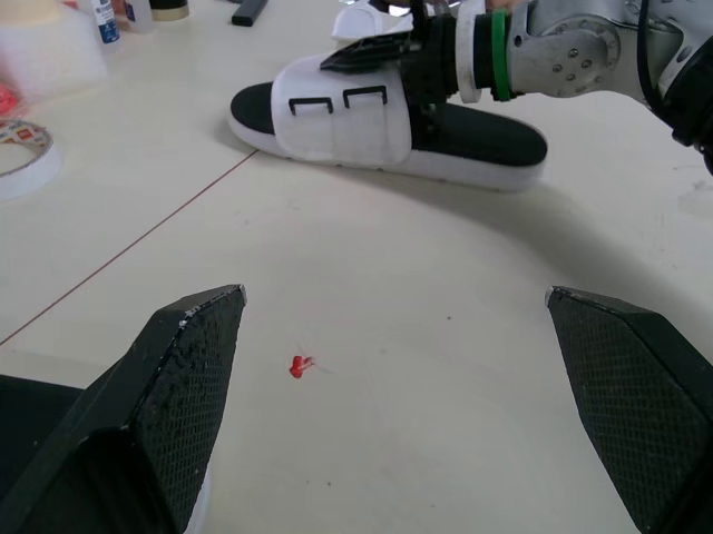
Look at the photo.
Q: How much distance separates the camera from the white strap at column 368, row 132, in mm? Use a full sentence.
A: From where the picture was taken, the white strap at column 368, row 132 is about 328 mm away.
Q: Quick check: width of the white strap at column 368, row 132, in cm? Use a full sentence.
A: To fit around the white strap at column 368, row 132, the fingers should spread 6.3 cm.
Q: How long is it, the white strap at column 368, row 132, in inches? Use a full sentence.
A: At its longest, the white strap at column 368, row 132 measures roughly 3.9 in.
